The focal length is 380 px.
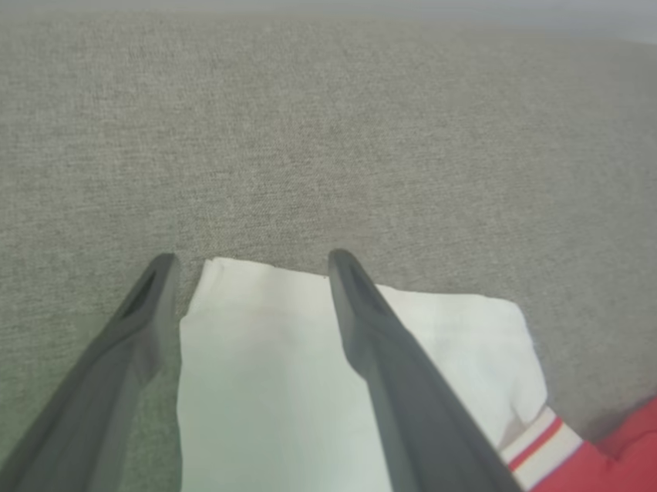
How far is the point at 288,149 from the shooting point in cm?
17.0

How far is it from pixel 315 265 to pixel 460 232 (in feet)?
0.247

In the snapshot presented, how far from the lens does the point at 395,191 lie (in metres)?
0.183

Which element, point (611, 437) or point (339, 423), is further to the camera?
point (611, 437)

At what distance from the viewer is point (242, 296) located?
143 mm

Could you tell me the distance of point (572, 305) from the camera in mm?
202

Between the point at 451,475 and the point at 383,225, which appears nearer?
the point at 451,475

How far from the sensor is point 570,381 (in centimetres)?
18.9

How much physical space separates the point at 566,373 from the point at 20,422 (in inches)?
8.68

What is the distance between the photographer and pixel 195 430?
0.411ft

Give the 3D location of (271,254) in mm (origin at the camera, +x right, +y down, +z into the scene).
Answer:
(-23, 3, 152)

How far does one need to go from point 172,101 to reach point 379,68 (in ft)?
0.370

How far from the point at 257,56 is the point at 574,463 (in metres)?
0.227

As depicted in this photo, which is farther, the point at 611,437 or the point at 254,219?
the point at 611,437

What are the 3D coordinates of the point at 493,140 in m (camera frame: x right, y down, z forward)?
(0.088, -0.058, 0.218)

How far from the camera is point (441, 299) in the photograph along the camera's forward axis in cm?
17.0

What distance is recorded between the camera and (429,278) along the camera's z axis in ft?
0.577

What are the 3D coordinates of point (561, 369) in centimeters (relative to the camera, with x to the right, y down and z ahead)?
(10.5, 5.6, 18.9)

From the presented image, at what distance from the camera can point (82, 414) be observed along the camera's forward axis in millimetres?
56

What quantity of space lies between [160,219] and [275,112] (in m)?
0.074

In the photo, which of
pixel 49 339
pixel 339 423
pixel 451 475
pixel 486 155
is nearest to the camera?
pixel 451 475

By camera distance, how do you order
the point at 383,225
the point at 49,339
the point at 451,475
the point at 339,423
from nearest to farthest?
the point at 451,475
the point at 49,339
the point at 339,423
the point at 383,225

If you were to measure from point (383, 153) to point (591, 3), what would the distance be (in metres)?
0.439
